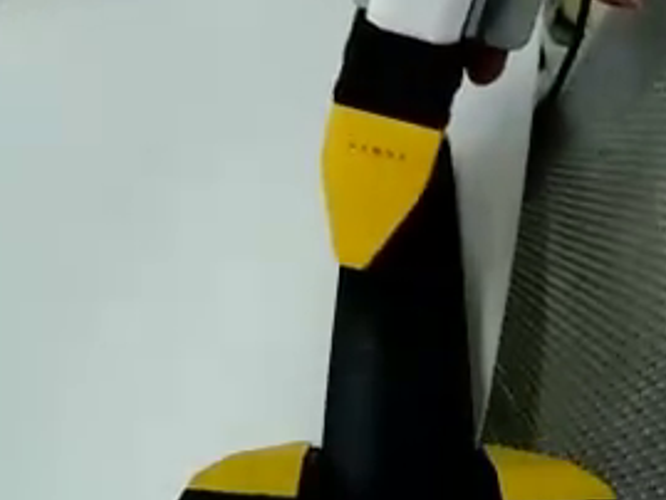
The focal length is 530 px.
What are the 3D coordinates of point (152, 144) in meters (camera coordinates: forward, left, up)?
(0.236, 0.087, 0.048)

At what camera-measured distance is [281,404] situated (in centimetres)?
14.9

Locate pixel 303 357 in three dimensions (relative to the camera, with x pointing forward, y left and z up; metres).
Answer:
(0.158, 0.009, -0.033)

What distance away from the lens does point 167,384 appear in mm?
156

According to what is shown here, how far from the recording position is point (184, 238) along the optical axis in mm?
195

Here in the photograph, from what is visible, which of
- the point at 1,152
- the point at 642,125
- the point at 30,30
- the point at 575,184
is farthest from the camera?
the point at 30,30

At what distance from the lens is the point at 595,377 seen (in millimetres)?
143

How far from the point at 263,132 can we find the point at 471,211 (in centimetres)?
10.3

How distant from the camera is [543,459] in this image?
0.317 feet

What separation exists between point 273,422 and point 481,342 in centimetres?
6.5

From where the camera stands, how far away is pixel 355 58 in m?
0.106

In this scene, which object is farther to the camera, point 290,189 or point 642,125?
point 290,189

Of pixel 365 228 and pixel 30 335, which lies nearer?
pixel 365 228

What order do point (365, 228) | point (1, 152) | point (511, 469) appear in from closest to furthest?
point (511, 469)
point (365, 228)
point (1, 152)

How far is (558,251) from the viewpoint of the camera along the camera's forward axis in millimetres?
183

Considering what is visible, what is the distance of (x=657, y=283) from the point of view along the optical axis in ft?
0.427

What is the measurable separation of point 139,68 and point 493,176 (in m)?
0.218

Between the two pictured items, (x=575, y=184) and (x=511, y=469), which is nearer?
(x=511, y=469)

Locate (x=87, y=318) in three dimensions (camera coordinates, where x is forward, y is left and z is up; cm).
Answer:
(17.4, 8.9, -2.6)

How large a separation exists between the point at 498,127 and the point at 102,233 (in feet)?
0.576

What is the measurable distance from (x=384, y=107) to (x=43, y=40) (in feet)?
1.171

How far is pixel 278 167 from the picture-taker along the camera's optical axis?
216 millimetres

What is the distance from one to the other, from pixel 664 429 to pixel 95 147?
25.9cm
